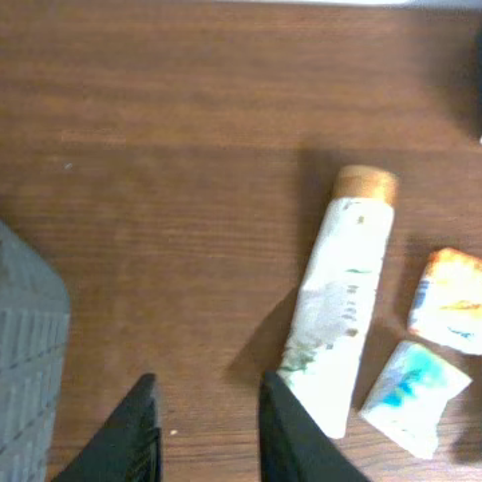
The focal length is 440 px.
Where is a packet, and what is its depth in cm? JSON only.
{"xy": [418, 383], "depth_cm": 32.9}
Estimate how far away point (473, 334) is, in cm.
34.4
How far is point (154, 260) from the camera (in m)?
0.37
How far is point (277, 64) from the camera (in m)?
0.41
